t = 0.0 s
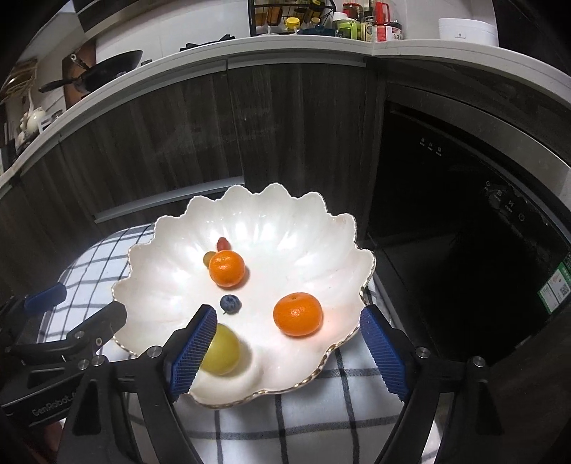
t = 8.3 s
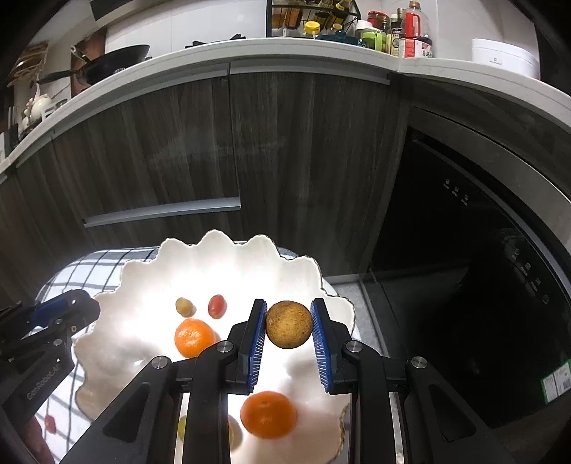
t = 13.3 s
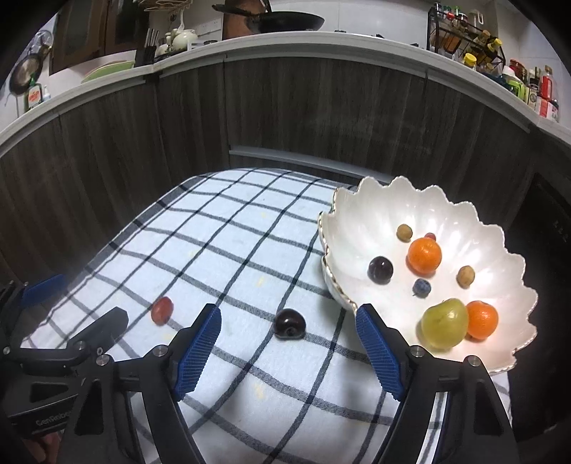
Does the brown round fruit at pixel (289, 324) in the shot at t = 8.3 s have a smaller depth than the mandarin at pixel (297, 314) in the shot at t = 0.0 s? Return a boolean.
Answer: True
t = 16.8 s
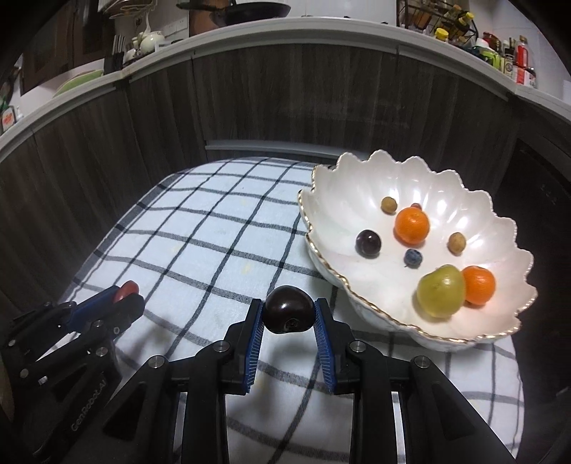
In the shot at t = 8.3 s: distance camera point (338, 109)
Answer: Approx. 41.8 cm
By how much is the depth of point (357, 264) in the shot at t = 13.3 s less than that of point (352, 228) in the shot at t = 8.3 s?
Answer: 42.3 cm
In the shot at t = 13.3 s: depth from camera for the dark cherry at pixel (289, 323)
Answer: Approx. 17.9 cm
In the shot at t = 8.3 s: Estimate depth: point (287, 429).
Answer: Approx. 12.8 cm
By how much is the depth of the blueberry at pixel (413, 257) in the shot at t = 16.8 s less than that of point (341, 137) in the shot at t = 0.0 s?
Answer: 36.2 cm
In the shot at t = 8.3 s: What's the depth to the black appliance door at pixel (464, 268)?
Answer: Approx. 29.7 cm
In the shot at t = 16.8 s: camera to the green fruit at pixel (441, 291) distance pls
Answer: Approx. 14.7 cm
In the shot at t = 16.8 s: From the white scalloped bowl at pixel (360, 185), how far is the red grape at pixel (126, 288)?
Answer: Approx. 29.3 cm
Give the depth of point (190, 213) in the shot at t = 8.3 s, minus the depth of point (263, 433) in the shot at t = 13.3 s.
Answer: 43.4 cm
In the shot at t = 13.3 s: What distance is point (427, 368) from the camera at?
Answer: Approx. 6.0 cm
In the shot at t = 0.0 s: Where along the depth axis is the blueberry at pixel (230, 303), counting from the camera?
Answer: Approx. 23.1 cm
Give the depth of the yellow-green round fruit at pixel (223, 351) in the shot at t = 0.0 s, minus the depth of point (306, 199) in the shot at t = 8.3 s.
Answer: -42.1 cm
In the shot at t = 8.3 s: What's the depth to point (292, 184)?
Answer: Approx. 54.3 cm
